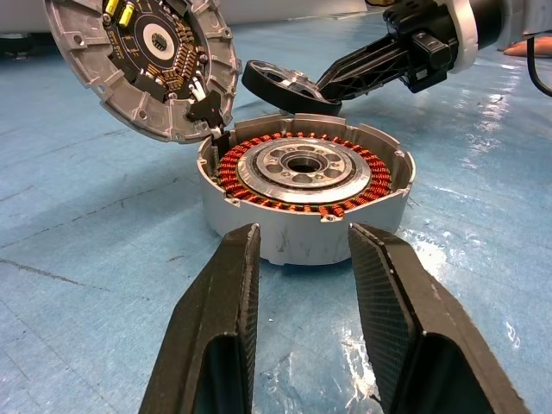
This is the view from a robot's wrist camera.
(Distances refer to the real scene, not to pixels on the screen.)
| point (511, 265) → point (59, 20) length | 20 centimeters |
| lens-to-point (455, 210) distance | 18 centimeters |
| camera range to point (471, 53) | 23 centimeters |
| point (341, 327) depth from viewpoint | 12 centimeters |
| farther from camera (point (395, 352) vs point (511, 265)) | point (511, 265) |
